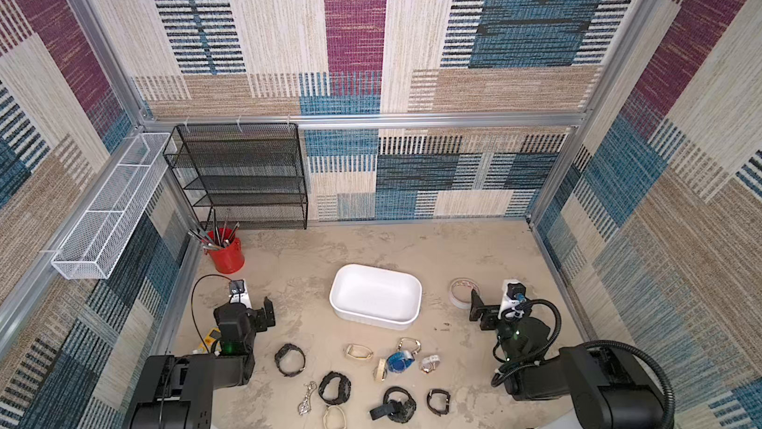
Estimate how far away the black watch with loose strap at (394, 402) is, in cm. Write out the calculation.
Physical span ≈ 8.1 cm
Edges: (391, 419), (396, 385)
Span in the image = sqrt((396 - 391)^2 + (419 - 385)^2) = 34 px
Focal length ≈ 350 px
Distance = focal length * physical span / span in the image = 350 * 8.1 / 34 = 83.4 cm
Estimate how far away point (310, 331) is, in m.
0.97
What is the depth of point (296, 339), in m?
0.97
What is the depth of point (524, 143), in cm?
104.8
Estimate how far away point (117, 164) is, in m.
0.82
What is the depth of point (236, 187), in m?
1.15
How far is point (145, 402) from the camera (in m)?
0.47
